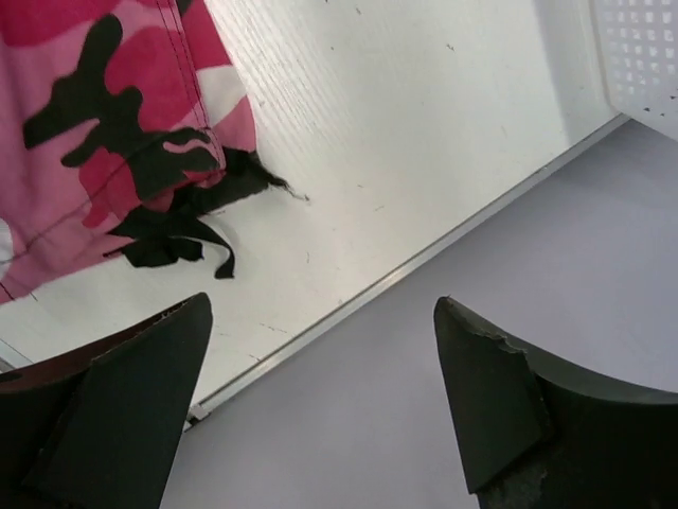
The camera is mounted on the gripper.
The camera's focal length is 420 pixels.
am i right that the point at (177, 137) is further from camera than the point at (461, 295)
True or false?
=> False.
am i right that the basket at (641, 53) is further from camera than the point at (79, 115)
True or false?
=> True.
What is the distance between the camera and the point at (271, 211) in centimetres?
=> Roughly 29.2 centimeters.
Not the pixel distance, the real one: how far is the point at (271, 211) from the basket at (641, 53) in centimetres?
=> Roughly 27.1 centimeters.
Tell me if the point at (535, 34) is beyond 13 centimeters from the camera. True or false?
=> True.
